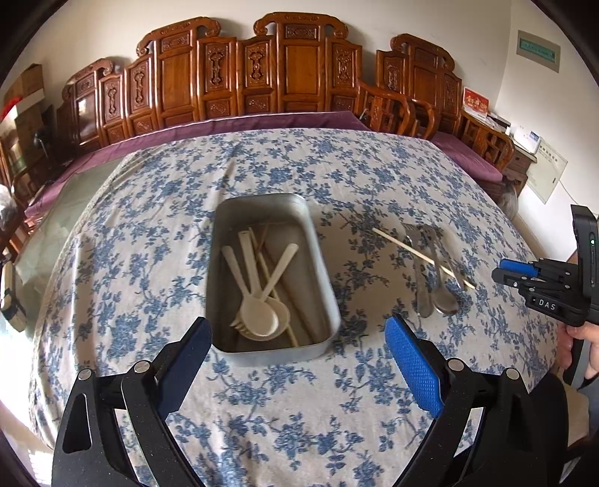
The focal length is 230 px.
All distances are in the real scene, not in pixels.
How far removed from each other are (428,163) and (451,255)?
358 millimetres

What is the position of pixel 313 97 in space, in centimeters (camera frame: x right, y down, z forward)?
(7.7, -87.4, 106.6)

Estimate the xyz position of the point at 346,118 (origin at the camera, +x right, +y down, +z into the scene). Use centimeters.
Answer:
(24.5, -71.1, 103.6)

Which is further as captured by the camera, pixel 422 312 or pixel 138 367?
pixel 422 312

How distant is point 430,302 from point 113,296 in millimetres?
442

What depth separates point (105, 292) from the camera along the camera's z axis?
248mm

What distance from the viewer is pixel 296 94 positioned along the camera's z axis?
3.427 ft

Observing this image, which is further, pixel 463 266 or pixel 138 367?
pixel 463 266

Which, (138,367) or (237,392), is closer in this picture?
(138,367)

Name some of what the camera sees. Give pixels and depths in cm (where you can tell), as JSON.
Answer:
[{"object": "wooden chopstick", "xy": [412, 251], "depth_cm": 32.2}, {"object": "metal tin", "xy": [322, 284]}, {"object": "spoon", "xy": [445, 301], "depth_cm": 26.0}]

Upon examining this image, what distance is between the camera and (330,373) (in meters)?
0.213

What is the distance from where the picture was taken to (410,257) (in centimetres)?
31.8

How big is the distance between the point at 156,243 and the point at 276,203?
199 mm

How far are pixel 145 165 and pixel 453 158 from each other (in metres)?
1.199

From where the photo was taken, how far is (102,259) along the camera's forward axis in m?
0.284

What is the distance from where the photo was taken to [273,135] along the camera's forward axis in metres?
0.578

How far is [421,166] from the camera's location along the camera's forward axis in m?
0.529

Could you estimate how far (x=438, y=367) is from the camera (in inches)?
2.67
